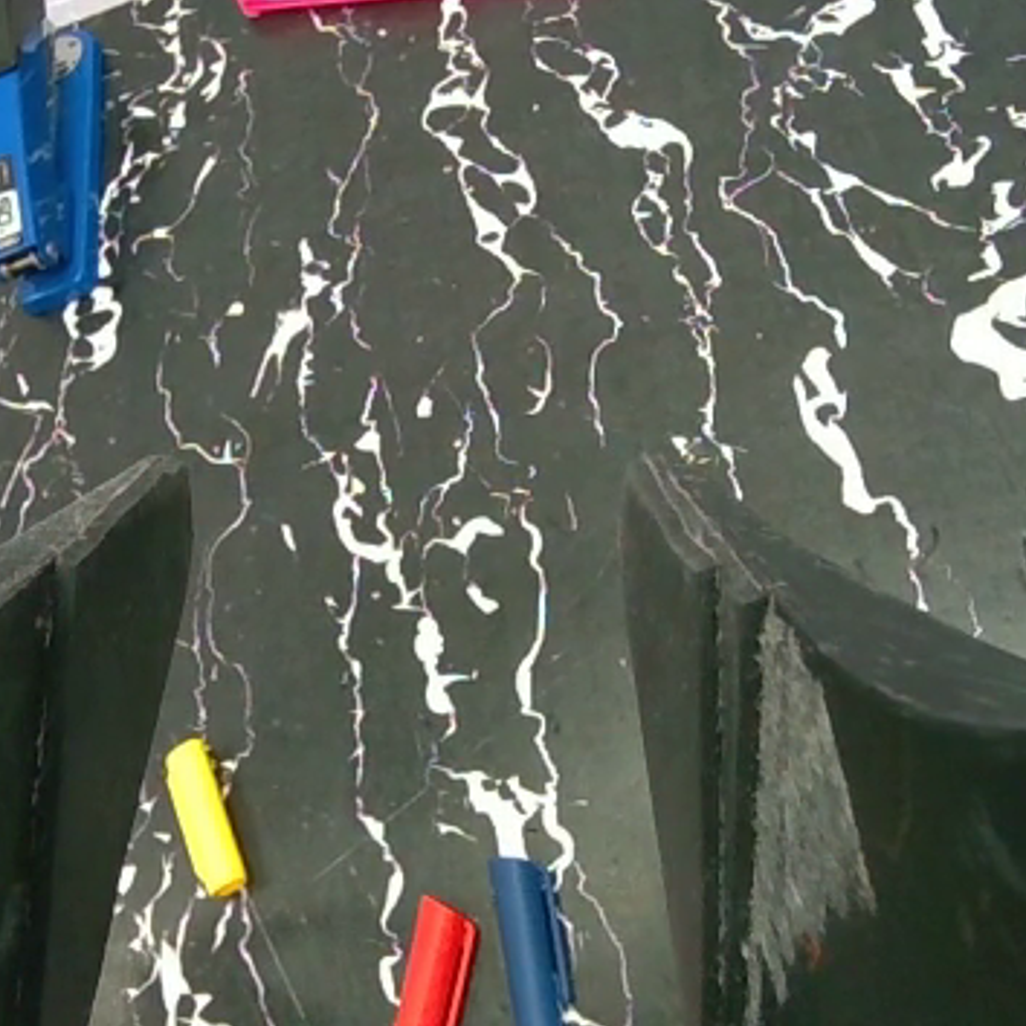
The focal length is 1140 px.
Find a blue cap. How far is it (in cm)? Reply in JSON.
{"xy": [537, 960], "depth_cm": 27.1}
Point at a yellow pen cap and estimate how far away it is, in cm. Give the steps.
Location: (195, 795)
Opposite edges: (181, 745), (227, 894)
Span in the image = √((227 - 181)² + (894 - 745)²) = 156 px
Physical span ≈ 4.3 cm
Distance = focal length · physical span / span in the image = 1140 · 4.3 / 156 = 31.4 cm
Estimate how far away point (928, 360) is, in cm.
32.1
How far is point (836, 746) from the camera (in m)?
0.071
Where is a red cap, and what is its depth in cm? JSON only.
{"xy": [441, 960], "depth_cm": 27.8}
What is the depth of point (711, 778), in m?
0.102
